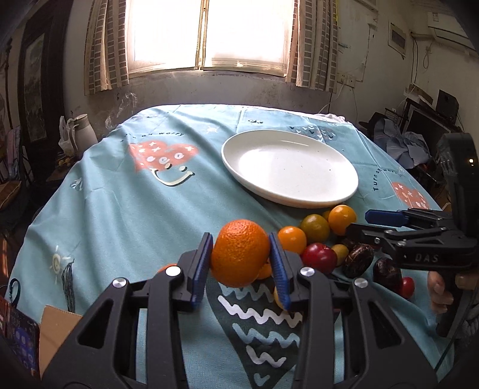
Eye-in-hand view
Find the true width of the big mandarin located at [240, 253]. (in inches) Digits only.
1.3
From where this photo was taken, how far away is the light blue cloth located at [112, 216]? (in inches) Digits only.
8.0
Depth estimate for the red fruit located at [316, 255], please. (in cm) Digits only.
16.5
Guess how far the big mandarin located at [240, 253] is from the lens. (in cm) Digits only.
10.0
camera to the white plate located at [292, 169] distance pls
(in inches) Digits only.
13.2
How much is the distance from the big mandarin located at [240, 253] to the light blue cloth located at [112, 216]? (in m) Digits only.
0.200
